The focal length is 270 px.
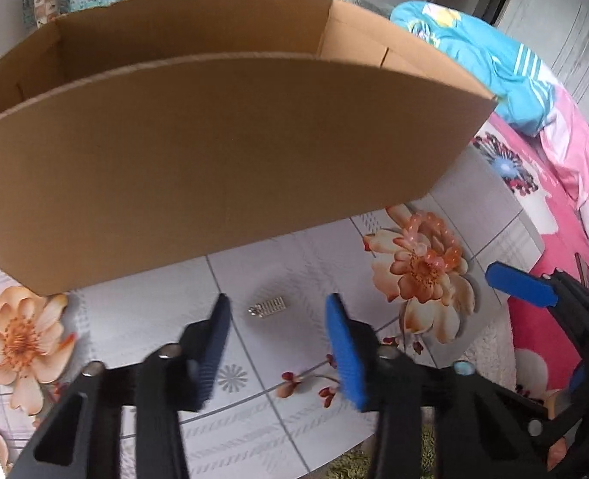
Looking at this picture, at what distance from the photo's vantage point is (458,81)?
139mm

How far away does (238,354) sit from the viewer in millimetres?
121

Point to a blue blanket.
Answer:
(491, 55)

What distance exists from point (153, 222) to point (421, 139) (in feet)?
0.441

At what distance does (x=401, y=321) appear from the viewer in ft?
0.490

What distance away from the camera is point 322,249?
0.163 m

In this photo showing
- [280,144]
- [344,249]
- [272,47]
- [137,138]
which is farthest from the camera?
[272,47]

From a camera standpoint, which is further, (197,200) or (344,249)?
(344,249)

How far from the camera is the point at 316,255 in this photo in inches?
6.28

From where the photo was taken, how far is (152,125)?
0.059 m

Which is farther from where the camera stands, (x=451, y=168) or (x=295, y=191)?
(x=451, y=168)

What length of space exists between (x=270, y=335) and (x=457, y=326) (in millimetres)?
132

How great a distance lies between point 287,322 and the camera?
0.135 m

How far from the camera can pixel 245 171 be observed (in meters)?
0.094

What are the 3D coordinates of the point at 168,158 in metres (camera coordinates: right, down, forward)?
(-0.039, -0.025, 0.072)

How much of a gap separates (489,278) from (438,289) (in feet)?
0.130

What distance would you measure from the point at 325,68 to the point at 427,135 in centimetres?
8.3

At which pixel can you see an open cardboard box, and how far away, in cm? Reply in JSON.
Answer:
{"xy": [197, 163], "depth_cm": 8.0}

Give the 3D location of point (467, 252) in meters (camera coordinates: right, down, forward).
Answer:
(0.150, 0.011, 0.194)
